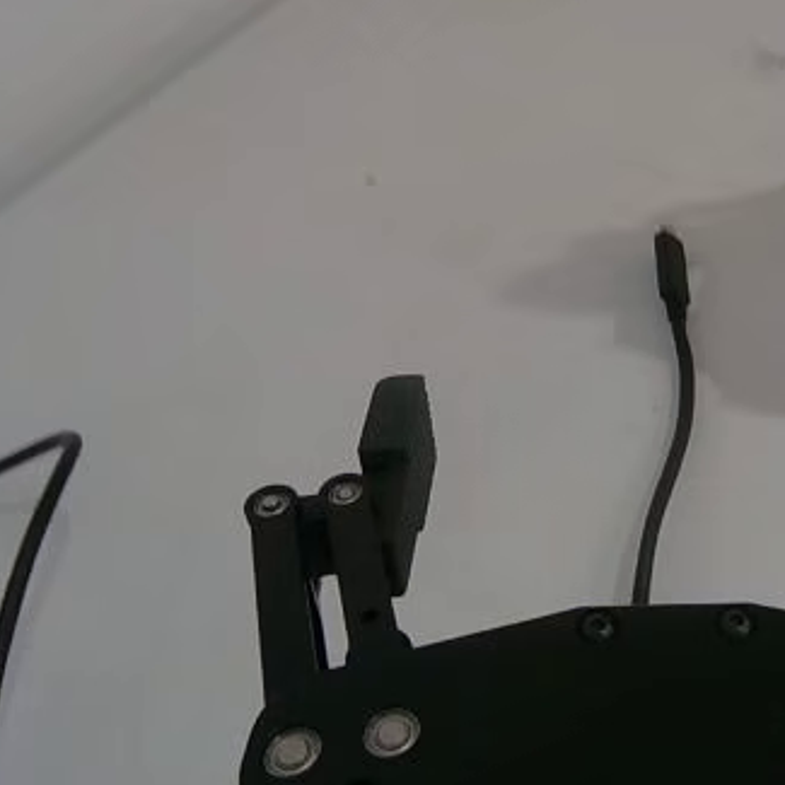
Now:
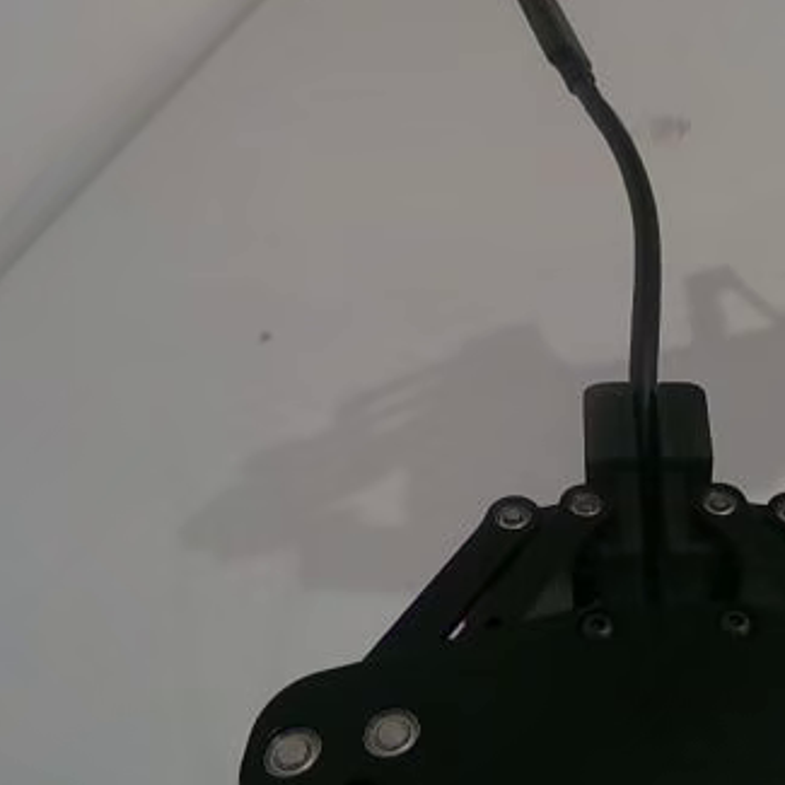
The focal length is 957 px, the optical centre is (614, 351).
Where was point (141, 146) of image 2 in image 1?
[297, 0]
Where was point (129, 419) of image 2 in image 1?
[247, 228]
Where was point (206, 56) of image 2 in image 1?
out of view
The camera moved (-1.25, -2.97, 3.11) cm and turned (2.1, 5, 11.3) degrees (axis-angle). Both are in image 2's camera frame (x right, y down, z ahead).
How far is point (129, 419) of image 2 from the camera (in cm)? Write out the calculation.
In image 1: (247, 228)
Lens distortion: small
With the camera's turn undone = (247, 228) rotated by (-2.1, -5, -11.3) degrees = (135, 344)
Parallax in y = 344 - 419 = -75 px
Pixels from centre = 344 - 351 = -7 px
Depth = (focal length · move down - pixels from centre · move ahead) / parallax = (957 · (-2.97) - (-7) · 3.11) / (-75) = (-2842.29 - (-21.77)) / (-75) = -2820.52 / (-75) = 37.6 cm
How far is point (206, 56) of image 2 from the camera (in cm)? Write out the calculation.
In image 1: out of view, so can't triangulate
Depth ≈ 57.0 cm
